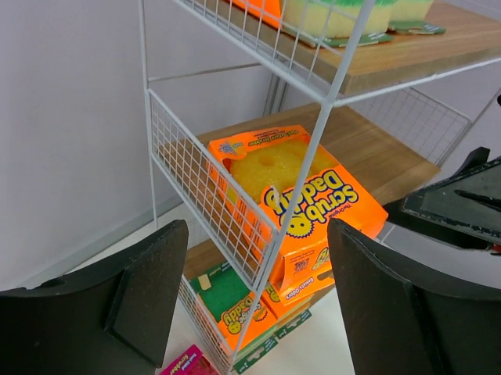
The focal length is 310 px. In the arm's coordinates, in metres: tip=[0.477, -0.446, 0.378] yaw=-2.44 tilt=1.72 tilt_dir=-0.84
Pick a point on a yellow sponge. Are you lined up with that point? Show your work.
Yellow sponge: pixel (274, 166)
Spot straight below the gripper: (241, 285)
Error right in the picture ≈ 0.023 m
Error up in the picture ≈ 0.117 m
Picture right, in the arm's axes = (cos(yaw), sin(yaw)) = (cos(-2.44), sin(-2.44)) = (-0.764, -0.645)
Picture up, in the arm's axes = (-sin(yaw), cos(yaw)) = (0.645, -0.764)
Move = error right × picture right + error up × picture up = 0.023 × (-0.764, -0.645) + 0.117 × (0.645, -0.764) = (0.058, -0.104) m
Goal = tip + move = (0.477, -0.446) + (0.058, -0.104) = (0.535, -0.550) m
Distance to move = √(0.058² + (-0.104)²) = 0.119 m
Lined up (within 0.02 m)? 0.119 ≥ 0.02, so no
